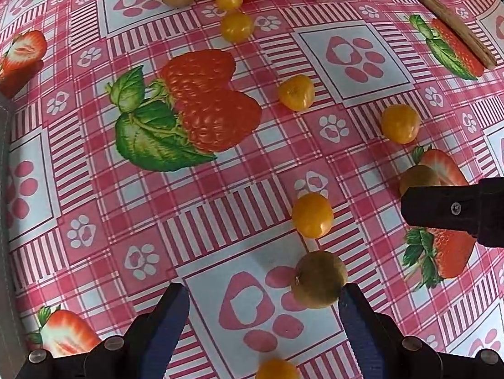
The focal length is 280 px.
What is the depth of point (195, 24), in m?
0.16
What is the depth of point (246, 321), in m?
0.14
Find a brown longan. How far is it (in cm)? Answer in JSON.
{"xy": [320, 279], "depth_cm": 12.3}
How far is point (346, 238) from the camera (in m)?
0.15
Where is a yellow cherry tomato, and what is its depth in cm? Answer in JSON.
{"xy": [312, 215], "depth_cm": 13.2}
